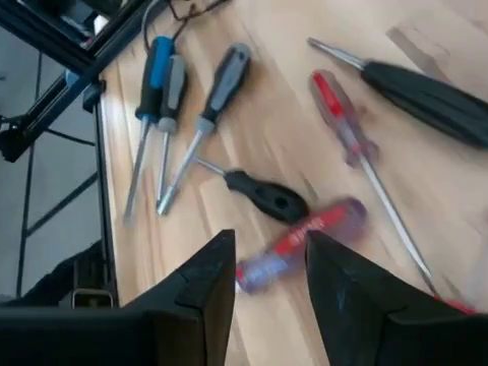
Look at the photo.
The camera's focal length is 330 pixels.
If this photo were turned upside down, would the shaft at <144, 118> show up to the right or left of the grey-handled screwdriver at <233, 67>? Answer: right
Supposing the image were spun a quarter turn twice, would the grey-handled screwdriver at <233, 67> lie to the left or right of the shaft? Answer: left
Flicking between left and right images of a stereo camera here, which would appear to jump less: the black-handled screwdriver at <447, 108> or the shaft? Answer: the shaft
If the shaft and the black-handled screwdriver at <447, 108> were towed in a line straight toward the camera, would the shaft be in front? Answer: no
